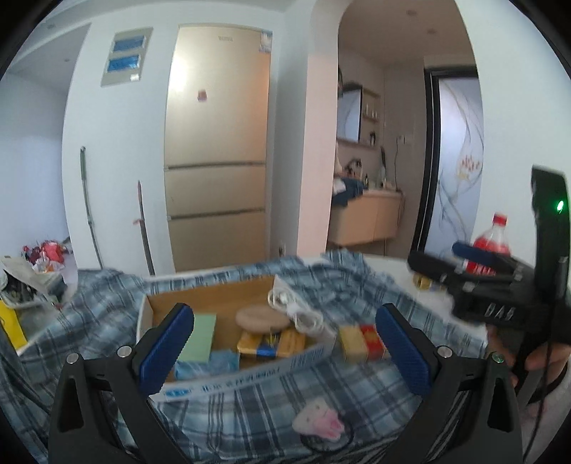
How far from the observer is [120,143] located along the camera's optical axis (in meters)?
1.078

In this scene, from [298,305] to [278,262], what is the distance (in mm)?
235

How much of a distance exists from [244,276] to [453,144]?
2.022 metres

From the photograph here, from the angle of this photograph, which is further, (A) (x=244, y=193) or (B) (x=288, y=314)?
(A) (x=244, y=193)

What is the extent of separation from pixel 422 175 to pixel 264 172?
1.508 meters

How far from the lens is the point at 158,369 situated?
6.4cm

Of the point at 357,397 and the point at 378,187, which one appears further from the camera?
the point at 378,187

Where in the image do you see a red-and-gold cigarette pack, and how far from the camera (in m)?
(362, 341), 0.264 m

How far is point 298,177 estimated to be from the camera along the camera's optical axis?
1.331 metres

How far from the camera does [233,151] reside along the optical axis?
99.9 centimetres

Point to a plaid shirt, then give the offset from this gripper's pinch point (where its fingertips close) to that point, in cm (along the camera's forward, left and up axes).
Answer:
(271,400), offset (7.0, 1.5, -14.5)

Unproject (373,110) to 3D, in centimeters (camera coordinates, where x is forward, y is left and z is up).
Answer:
(180.4, -88.5, 131.6)

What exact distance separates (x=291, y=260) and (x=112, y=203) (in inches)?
56.14

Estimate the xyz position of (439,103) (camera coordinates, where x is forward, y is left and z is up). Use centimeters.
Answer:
(134.3, -142.4, 126.5)

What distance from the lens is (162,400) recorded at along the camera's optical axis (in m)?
0.162

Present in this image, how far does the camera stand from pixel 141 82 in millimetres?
975

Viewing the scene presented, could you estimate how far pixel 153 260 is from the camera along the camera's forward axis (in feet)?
4.752

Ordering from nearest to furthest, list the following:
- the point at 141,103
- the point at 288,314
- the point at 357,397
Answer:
the point at 357,397 → the point at 288,314 → the point at 141,103

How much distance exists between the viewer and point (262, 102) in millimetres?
966
